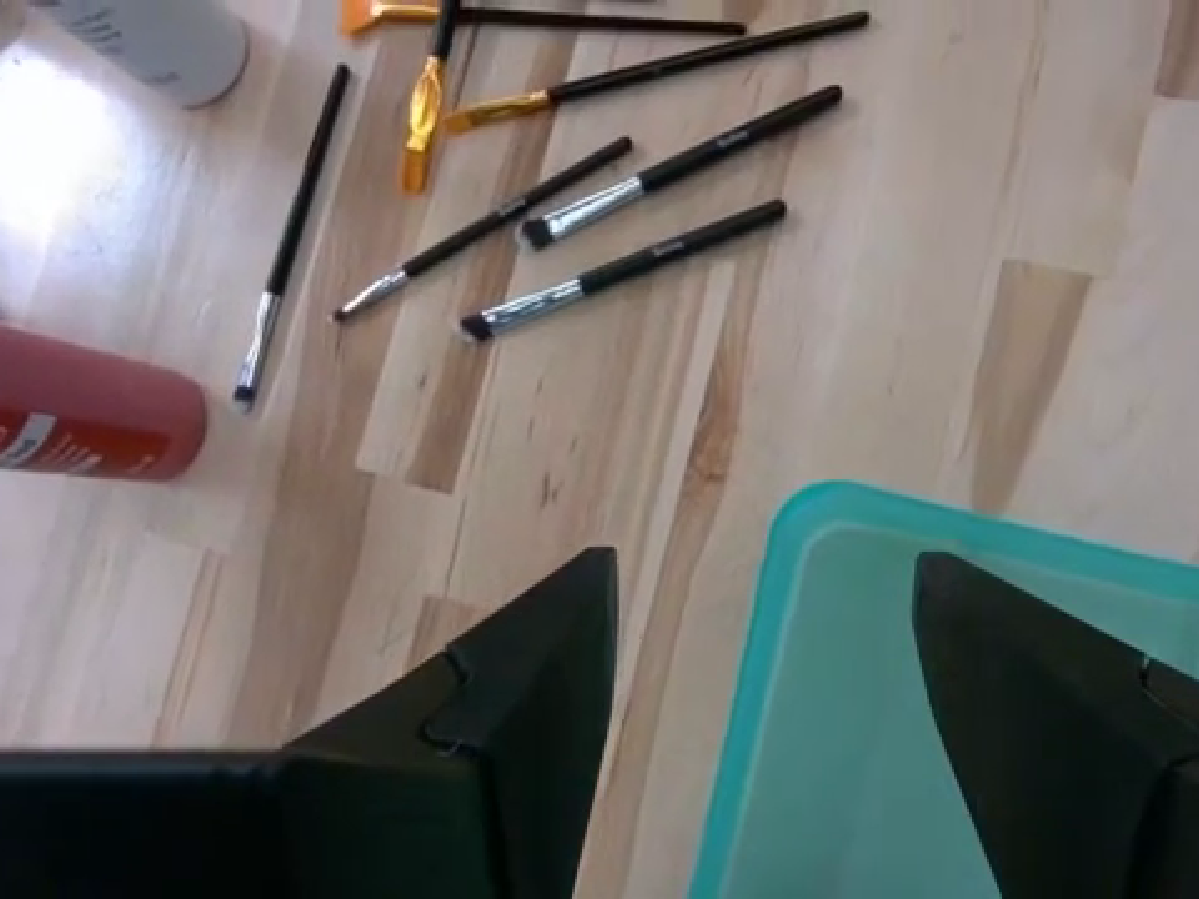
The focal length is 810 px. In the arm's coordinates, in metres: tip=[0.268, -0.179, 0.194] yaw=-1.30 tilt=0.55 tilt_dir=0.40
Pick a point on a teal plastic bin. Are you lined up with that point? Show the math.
Teal plastic bin: pixel (840, 820)
Where the gripper would land: (757, 611)
Offset right in the image ≈ 0.028 m
Offset up in the image ≈ -0.071 m
Image right, in the arm's axes = (cos(yaw), sin(yaw)) = (cos(-1.30), sin(-1.30)) = (0.267, -0.964)
Image up, in the arm's axes = (-sin(yaw), cos(yaw)) = (0.964, 0.267)
Move = offset right · image right + offset up · image up = 0.028 · (0.267, -0.964) + (-0.071) · (0.964, 0.267) = (-0.061, -0.046) m
New position = tip + move = (0.268, -0.179) + (-0.061, -0.046) = (0.207, -0.225) m
Distance to move = √((-0.061)² + (-0.046)²) = 0.076 m
Lined up (within 0.02 m)? 0.076 ≥ 0.02, so no
